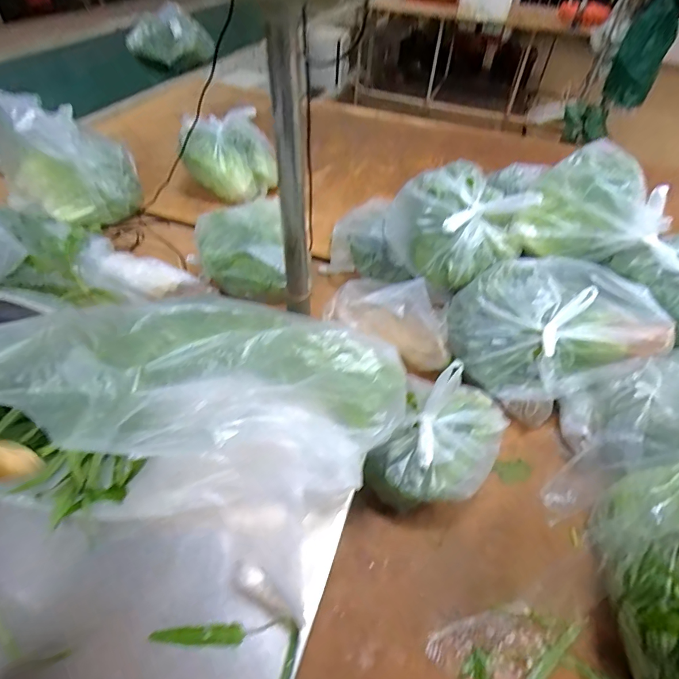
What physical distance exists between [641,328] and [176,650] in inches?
27.09

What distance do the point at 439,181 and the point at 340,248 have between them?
23.9 cm

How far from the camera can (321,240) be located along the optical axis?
107.5 cm

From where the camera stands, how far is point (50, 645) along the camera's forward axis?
0.361 m

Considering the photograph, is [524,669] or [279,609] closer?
[279,609]

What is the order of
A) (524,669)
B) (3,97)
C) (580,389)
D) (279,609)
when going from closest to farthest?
(279,609), (524,669), (580,389), (3,97)

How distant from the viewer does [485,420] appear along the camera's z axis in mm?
606

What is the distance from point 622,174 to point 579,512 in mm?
558

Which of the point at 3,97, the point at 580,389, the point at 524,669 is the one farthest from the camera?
the point at 3,97

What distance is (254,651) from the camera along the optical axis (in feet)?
1.195

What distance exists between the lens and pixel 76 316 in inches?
17.87

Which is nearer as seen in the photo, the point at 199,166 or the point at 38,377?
the point at 38,377

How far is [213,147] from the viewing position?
3.317 ft

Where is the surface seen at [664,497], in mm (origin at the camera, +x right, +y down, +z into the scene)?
(375, 182, 481)

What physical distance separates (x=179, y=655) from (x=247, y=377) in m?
0.253

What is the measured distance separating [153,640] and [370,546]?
275mm

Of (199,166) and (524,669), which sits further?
(199,166)

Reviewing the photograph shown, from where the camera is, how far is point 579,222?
70.0cm

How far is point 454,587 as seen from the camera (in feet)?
1.709

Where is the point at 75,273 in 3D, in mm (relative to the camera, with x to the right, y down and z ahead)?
(-479, -120, 756)

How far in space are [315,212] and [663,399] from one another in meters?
0.854

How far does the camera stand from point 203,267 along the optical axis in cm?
82.8

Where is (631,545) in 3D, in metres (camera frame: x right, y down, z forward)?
(0.333, 0.235, 0.476)
